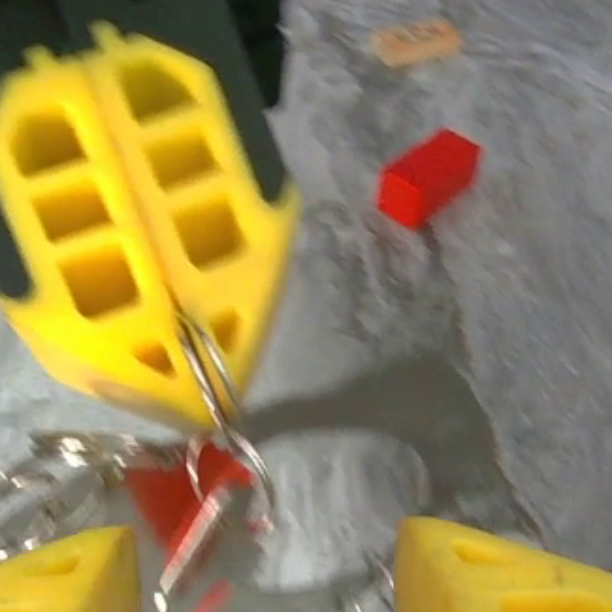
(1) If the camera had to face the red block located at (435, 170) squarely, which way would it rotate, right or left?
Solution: right
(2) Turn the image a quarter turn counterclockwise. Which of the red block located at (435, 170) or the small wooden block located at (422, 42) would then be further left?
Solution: the small wooden block
